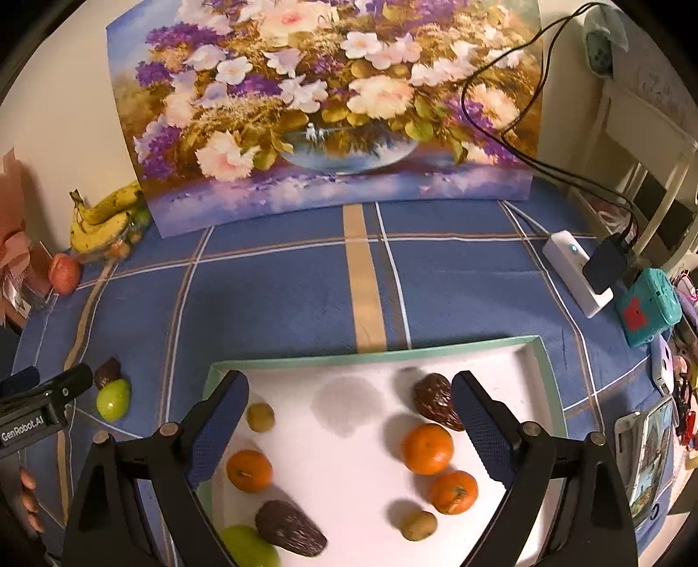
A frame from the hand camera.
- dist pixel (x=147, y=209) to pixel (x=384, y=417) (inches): 18.8
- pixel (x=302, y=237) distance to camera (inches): 12.1
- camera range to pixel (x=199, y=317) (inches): 10.0
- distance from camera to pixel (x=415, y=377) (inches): 8.3
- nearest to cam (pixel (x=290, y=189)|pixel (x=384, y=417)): pixel (x=384, y=417)
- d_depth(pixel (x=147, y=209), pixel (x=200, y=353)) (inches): 4.6
